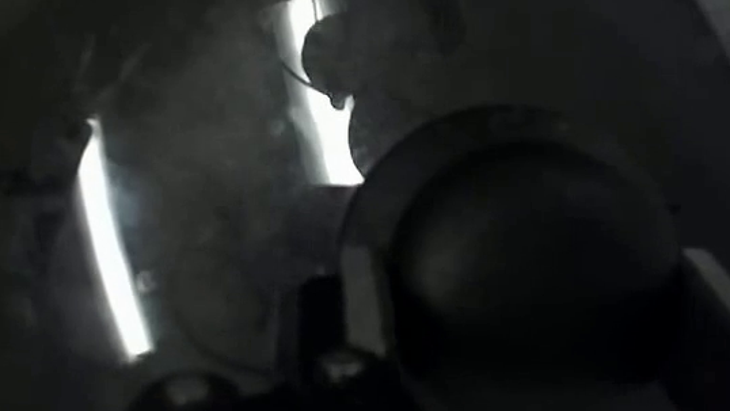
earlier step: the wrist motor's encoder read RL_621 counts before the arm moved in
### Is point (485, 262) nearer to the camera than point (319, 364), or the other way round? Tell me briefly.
Point (319, 364) is in front.

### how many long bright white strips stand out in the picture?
there are two long bright white strips.

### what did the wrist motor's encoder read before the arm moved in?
it read RL_621 counts.

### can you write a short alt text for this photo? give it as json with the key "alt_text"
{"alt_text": "a dim, nearly colourless close-up with a large dark rounded shape and bright streaks of light behind it"}

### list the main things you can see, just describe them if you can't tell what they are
big dark rounded shape, bright white strips, smaller dark shape up top, murky dark background

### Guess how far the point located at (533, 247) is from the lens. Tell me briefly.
Around 154 mm.

